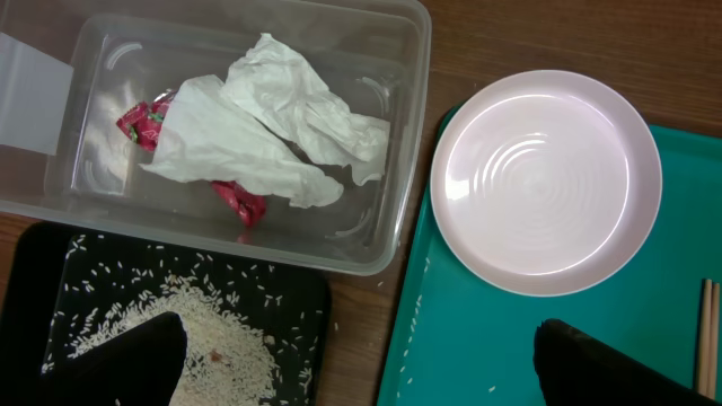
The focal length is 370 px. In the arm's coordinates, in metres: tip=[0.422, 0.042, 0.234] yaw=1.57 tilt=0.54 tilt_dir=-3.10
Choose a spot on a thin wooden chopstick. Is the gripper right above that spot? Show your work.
Thin wooden chopstick: pixel (703, 349)
Going straight down, the gripper lands at: (366, 277)
Gap right in the image ≈ 0.287 m
Gap up in the image ≈ -0.068 m
Image right, in the arm's axes = (cos(yaw), sin(yaw)) = (cos(1.57), sin(1.57)) = (0.001, 1.000)
Image up, in the arm's axes = (-sin(yaw), cos(yaw)) = (-1.000, 0.001)
Move = gap right × image right + gap up × image up = 0.287 × (0.001, 1.000) + (-0.068) × (-1.000, 0.001) = (0.068, 0.287) m
New position = tip + move = (0.422, 0.042) + (0.068, 0.287) = (0.490, 0.329) m
Length of the move = √(0.068² + 0.287²) = 0.295 m
Lined up (within 0.02 m)? 0.295 ≥ 0.02, so no
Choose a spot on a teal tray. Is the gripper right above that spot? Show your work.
Teal tray: pixel (467, 364)
Going straight down, the gripper lands at: (366, 277)
Gap right in the image ≈ 0.088 m
Gap up in the image ≈ -0.086 m
Image right, in the arm's axes = (cos(yaw), sin(yaw)) = (cos(1.57), sin(1.57)) = (0.001, 1.000)
Image up, in the arm's axes = (-sin(yaw), cos(yaw)) = (-1.000, 0.001)
Move = gap right × image right + gap up × image up = 0.088 × (0.001, 1.000) + (-0.086) × (-1.000, 0.001) = (0.086, 0.088) m
New position = tip + move = (0.422, 0.042) + (0.086, 0.088) = (0.508, 0.130) m
Length of the move = √(0.086² + 0.088²) = 0.123 m
Lined up (within 0.02 m)? 0.123 ≥ 0.02, so no
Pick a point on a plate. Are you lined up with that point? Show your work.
Plate: pixel (547, 168)
Going straight down, the gripper lands at: (366, 277)
Gap right in the image ≈ 0.158 m
Gap up in the image ≈ 0.087 m
Image right, in the arm's axes = (cos(yaw), sin(yaw)) = (cos(1.57), sin(1.57)) = (0.001, 1.000)
Image up, in the arm's axes = (-sin(yaw), cos(yaw)) = (-1.000, 0.001)
Move = gap right × image right + gap up × image up = 0.158 × (0.001, 1.000) + 0.087 × (-1.000, 0.001) = (-0.087, 0.158) m
New position = tip + move = (0.422, 0.042) + (-0.087, 0.158) = (0.335, 0.200) m
Length of the move = √((-0.087)² + 0.158²) = 0.180 m
Lined up (within 0.02 m)? 0.180 ≥ 0.02, so no
